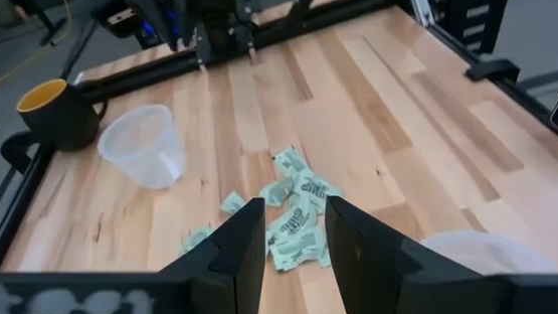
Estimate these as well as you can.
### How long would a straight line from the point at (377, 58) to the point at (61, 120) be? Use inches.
Close to 21.4 inches.

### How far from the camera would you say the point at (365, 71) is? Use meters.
Maybe 0.544 meters.

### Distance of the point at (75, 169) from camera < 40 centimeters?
No

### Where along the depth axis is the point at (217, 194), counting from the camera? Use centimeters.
Depth: 43.2 centimeters.

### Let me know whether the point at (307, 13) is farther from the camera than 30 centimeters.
Yes

